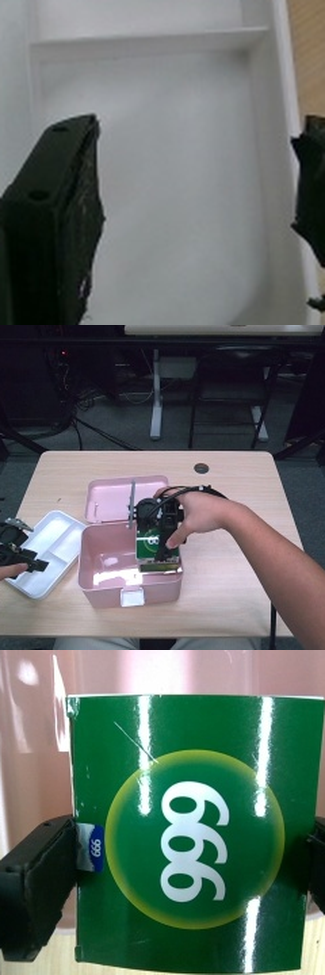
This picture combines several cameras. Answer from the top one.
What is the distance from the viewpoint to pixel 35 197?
0.08m

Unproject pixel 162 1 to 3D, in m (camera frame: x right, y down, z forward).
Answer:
(0.000, -0.058, 0.176)

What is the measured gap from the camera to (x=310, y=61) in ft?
0.60

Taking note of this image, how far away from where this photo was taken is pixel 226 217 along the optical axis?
177 mm

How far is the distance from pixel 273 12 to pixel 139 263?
0.09 meters

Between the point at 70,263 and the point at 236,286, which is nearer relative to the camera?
the point at 70,263

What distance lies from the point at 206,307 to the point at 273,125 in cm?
6.6

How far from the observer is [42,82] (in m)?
0.17

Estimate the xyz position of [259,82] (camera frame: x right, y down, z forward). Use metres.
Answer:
(0.033, -0.028, 0.171)

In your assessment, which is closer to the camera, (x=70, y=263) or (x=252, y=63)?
(x=70, y=263)

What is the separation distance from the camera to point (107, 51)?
165mm

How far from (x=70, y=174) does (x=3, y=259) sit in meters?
0.02

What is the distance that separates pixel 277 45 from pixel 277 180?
4.5cm

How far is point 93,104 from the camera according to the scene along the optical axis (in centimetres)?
17.3

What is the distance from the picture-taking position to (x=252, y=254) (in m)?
0.18

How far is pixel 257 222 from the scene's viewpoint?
17.8cm

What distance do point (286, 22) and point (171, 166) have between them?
61mm

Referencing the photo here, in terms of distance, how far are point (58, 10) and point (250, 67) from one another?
7.0cm

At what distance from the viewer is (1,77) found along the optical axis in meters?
0.17

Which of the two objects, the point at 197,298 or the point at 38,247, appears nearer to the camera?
the point at 38,247

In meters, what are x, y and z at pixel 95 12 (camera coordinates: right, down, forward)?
(-0.024, -0.053, 0.174)
